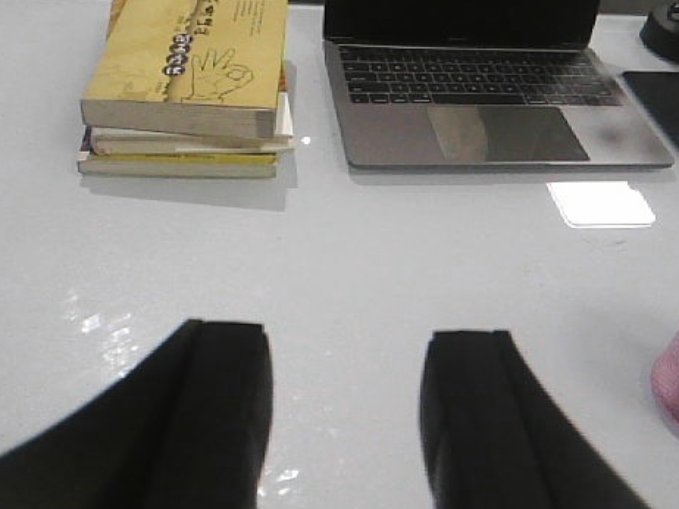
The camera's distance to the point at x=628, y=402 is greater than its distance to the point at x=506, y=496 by 39 cm.
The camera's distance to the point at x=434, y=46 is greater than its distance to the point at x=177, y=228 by 21 cm.
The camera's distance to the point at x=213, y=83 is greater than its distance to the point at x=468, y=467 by 48 cm.
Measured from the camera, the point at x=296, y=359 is 47 cm away.
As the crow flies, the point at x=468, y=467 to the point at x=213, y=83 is 52 cm.
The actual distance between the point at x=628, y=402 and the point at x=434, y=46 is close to 43 cm.
